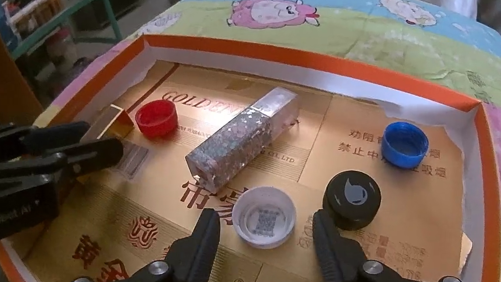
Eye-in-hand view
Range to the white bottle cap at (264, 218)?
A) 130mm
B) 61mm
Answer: A
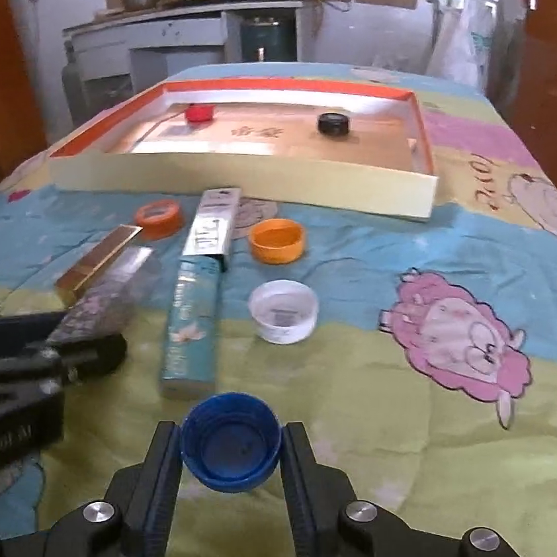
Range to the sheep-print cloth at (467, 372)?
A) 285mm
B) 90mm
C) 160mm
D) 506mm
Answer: C
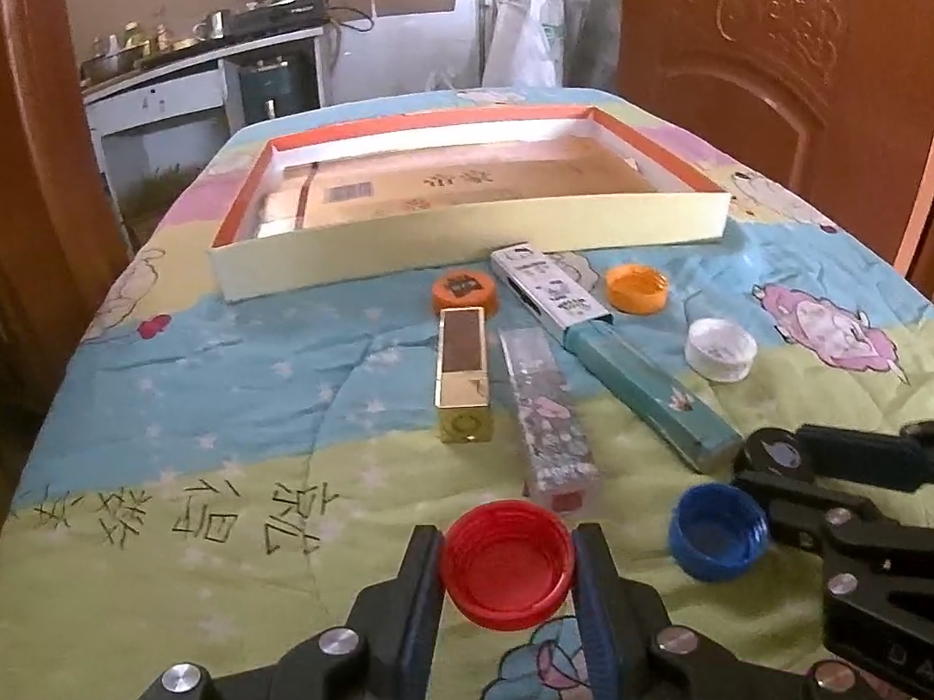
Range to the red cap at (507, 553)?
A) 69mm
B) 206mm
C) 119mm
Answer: C
